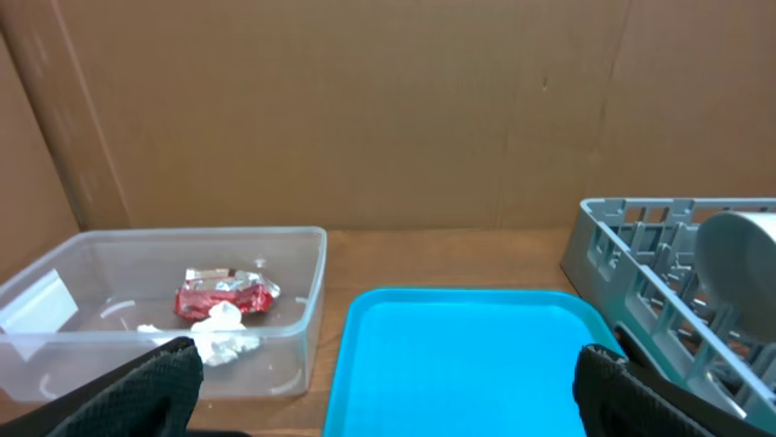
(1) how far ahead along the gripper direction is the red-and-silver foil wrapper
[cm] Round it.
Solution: Approximately 32 centimetres.
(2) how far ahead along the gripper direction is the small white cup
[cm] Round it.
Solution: Approximately 23 centimetres.
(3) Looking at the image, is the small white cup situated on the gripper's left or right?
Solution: Right.
